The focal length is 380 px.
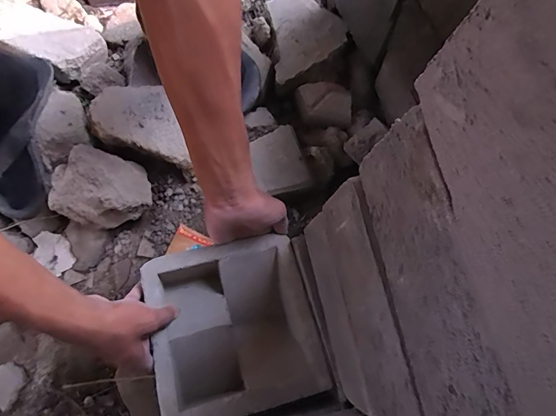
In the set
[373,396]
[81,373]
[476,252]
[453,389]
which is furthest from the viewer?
[81,373]

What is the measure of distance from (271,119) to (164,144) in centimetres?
18.7

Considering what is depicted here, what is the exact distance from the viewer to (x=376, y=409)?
341mm

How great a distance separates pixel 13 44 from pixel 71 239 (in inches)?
15.13

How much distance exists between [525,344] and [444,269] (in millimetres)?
54

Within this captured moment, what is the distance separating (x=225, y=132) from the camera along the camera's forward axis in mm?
363

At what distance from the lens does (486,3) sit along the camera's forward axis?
0.14 metres

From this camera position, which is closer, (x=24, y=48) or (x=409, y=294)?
(x=409, y=294)

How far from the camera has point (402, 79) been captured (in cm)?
58.2

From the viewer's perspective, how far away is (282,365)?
0.45 meters

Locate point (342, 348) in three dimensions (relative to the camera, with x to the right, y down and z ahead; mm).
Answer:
(68, 150, 413)

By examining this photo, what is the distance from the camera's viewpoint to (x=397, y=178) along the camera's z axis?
0.774ft

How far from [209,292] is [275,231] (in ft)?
0.39

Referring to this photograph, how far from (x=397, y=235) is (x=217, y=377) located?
335 millimetres

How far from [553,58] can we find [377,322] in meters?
0.22

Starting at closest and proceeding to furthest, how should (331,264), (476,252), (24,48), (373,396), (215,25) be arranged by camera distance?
(476,252) → (215,25) → (373,396) → (331,264) → (24,48)

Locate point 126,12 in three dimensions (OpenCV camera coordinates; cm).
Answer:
(-29.9, -38.6, 72.0)

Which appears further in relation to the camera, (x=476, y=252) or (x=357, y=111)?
(x=357, y=111)

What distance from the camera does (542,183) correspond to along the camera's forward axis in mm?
134

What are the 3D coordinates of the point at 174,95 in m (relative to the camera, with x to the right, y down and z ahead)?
(-0.096, -0.105, 0.343)

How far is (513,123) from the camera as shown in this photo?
141mm

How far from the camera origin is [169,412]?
410mm

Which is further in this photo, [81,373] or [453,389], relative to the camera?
[81,373]
